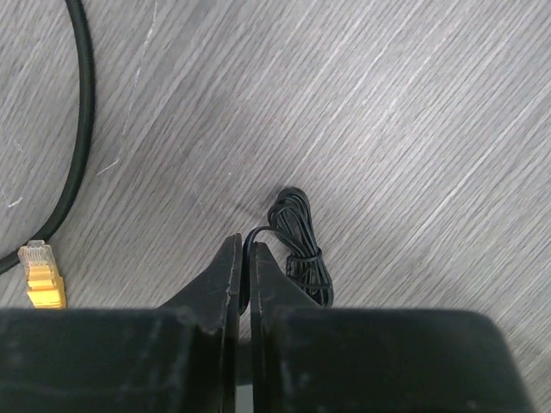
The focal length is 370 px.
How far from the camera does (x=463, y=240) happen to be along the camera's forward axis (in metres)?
0.189

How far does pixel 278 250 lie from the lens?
0.182 m

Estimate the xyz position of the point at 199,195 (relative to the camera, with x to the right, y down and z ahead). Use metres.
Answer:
(-0.035, -0.005, 0.171)

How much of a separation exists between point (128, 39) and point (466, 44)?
0.471 feet

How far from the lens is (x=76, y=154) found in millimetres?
156

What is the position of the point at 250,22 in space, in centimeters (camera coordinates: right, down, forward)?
(-1.0, -7.6, 15.4)

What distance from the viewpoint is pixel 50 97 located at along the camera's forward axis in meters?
0.154

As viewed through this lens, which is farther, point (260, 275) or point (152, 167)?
point (152, 167)

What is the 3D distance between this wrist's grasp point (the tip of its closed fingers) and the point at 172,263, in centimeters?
5.0

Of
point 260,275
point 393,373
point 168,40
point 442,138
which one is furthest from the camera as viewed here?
point 442,138

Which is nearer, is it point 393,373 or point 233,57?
point 393,373

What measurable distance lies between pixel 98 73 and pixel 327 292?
0.144m

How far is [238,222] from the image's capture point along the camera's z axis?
0.577 ft

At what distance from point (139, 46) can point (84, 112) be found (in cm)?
3.6

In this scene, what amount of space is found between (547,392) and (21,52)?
321 mm

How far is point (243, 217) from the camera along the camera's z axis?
176mm

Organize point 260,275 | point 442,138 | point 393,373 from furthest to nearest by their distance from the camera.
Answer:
point 442,138 → point 260,275 → point 393,373

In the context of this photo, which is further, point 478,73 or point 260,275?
point 478,73

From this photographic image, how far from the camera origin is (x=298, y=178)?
173mm

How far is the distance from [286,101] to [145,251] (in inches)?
3.77

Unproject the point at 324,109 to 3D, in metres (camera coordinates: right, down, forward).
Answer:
(0.021, -0.043, 0.166)

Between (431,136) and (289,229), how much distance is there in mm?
77

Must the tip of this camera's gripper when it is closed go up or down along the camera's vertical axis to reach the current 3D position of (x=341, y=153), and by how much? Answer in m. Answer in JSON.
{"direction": "up", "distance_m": 0.041}

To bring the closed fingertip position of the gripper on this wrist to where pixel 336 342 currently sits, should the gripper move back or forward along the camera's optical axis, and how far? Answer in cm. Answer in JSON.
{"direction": "back", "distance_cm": 11.6}

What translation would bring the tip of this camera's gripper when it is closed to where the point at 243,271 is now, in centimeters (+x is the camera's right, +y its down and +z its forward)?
(0.2, 0.2, -3.8)

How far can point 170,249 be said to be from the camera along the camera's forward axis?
177 millimetres

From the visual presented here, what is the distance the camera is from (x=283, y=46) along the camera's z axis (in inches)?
6.19
